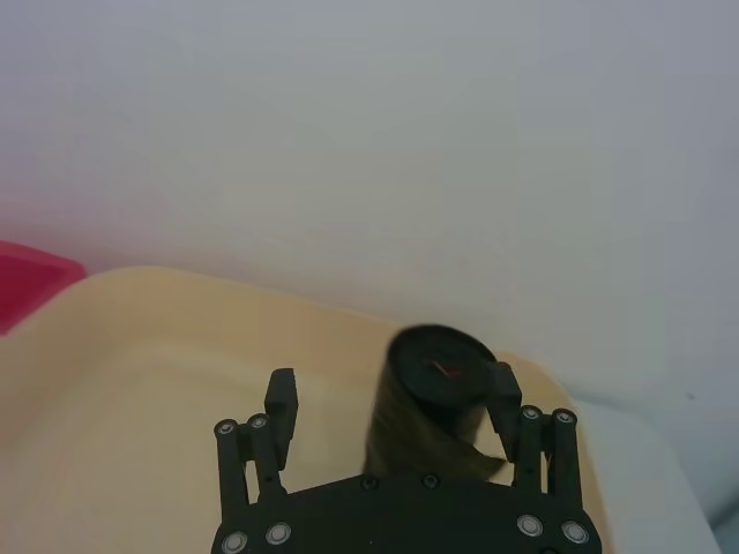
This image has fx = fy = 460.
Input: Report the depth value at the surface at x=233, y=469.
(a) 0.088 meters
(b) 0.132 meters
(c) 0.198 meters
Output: (b) 0.132 meters
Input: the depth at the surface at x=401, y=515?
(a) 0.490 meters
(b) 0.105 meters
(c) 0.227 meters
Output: (b) 0.105 meters
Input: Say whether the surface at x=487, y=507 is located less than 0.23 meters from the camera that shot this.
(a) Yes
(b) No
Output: (a) Yes
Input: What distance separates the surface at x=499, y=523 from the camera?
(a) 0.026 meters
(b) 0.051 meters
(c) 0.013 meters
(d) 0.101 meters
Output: (d) 0.101 meters
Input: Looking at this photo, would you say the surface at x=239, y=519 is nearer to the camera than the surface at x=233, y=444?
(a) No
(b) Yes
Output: (b) Yes
